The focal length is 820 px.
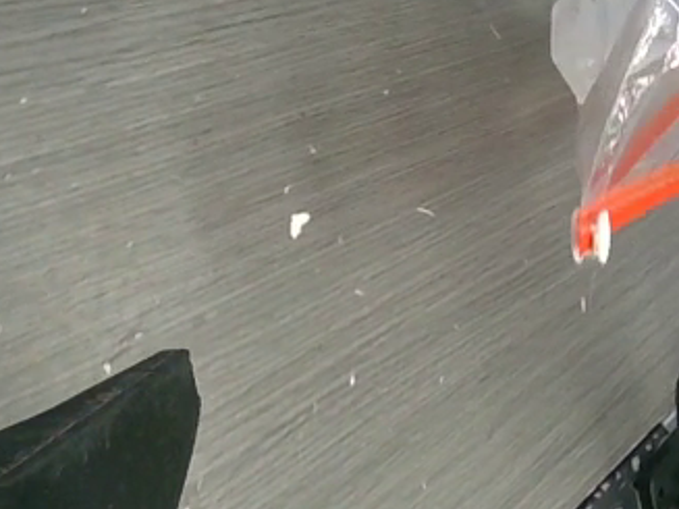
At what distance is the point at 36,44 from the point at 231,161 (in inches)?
2.66

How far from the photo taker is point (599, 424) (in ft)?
1.381

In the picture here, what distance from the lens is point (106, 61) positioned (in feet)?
0.821

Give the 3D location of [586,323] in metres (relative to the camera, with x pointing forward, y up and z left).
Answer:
(0.413, -0.036, -0.129)

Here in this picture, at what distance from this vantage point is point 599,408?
0.421m

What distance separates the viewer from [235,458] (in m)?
0.275

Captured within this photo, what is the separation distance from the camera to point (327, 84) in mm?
303

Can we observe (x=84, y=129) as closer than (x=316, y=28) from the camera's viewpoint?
Yes

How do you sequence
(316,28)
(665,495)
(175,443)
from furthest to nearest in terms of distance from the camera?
(665,495) → (316,28) → (175,443)

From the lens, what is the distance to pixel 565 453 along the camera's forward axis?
400 mm

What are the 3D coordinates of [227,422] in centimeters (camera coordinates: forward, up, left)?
(27.4, -5.6, 3.6)

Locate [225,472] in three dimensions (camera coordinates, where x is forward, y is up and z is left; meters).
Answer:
(0.273, -0.072, 0.037)

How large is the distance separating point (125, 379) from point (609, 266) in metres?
0.348

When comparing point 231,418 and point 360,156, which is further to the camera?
point 360,156

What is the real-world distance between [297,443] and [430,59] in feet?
0.541

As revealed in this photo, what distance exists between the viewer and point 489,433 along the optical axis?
1.184 ft

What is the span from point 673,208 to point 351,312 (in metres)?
0.266

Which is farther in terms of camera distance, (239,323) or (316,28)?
(316,28)

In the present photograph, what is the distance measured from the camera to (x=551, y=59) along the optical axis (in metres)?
0.395

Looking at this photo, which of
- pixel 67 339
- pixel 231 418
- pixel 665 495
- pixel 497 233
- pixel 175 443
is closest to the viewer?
pixel 175 443

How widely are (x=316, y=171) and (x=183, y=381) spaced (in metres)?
0.162

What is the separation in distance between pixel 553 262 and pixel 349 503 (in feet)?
0.529

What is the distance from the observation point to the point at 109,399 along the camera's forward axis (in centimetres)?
12.1
